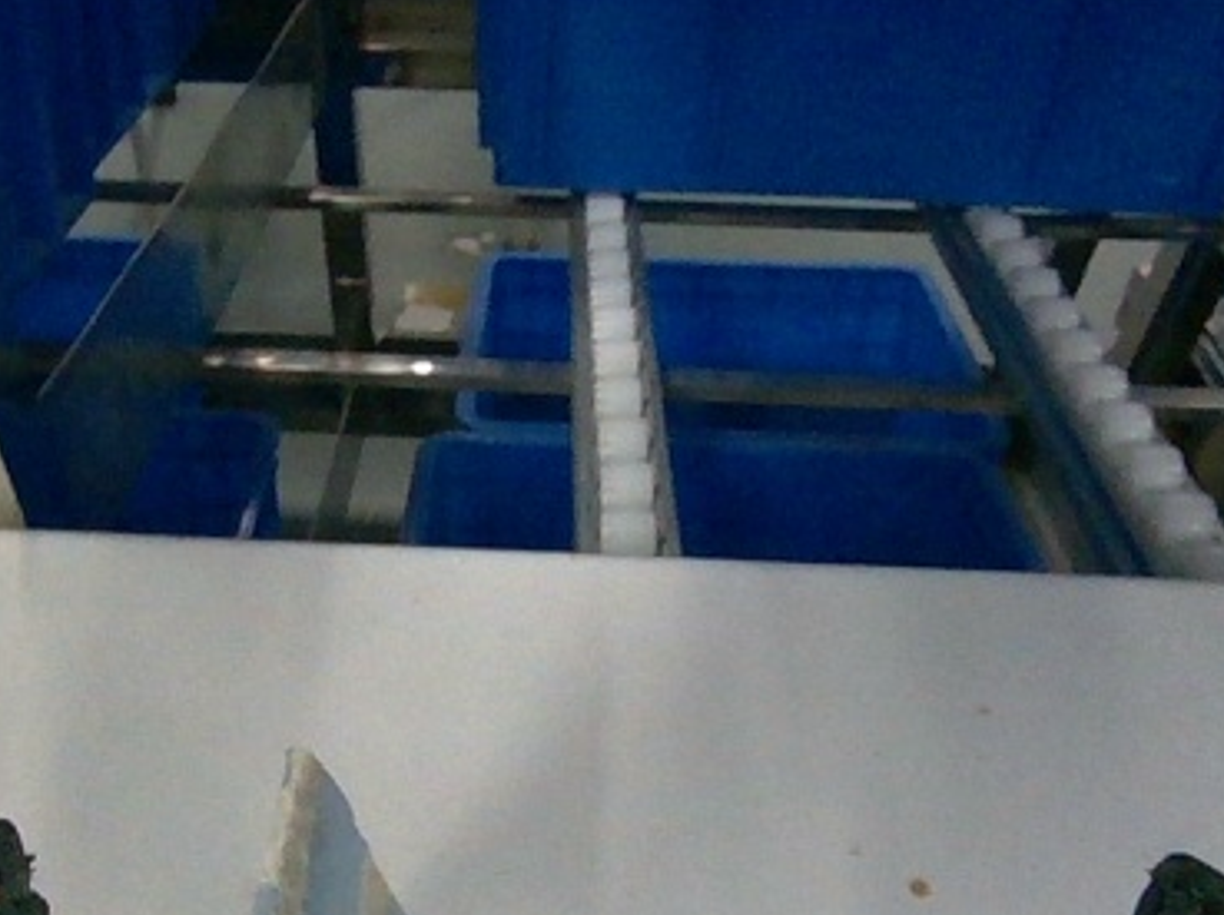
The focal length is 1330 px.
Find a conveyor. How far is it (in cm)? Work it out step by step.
Pixel: (615, 382)
Edges: (573, 376), (656, 373)
Size in the image = sqrt((656 - 573)**2 + (376 - 373)**2) = 83 px
Physical size ~ 4.0 cm
Distance = focal length * physical size / size in the image = 1330 * 4.0 / 83 = 64.1 cm
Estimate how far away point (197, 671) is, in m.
0.398
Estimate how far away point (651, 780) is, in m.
0.371
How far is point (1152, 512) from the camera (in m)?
0.538
